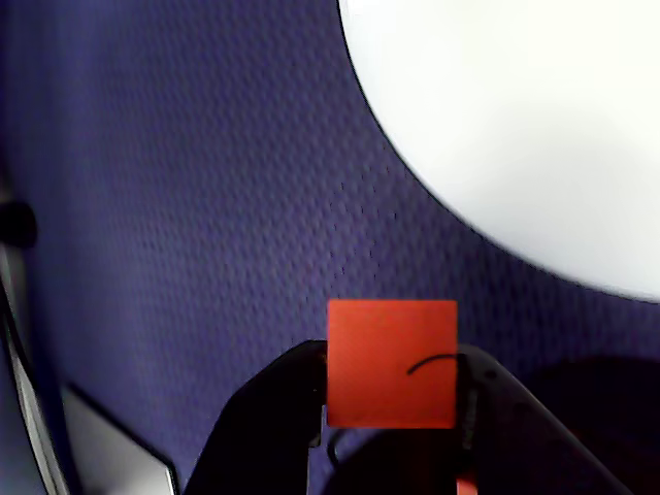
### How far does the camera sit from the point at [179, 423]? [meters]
0.35

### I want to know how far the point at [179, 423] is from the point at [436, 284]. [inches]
9

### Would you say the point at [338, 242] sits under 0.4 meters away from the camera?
Yep.

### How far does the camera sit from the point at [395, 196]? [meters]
0.23

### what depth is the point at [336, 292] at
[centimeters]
26

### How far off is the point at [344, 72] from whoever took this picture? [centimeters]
23

